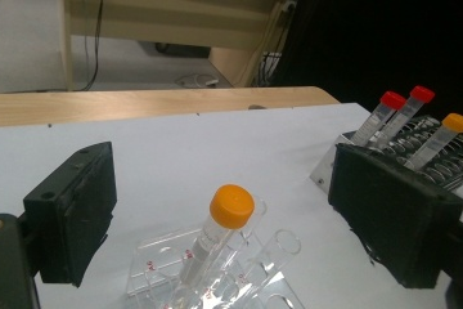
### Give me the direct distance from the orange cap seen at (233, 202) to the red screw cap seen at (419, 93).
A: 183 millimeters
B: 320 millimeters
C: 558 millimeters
B: 320 millimeters

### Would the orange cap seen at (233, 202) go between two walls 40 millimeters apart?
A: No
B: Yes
B: Yes

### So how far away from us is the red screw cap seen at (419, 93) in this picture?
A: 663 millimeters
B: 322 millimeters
B: 322 millimeters

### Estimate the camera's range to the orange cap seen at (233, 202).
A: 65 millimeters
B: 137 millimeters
B: 137 millimeters

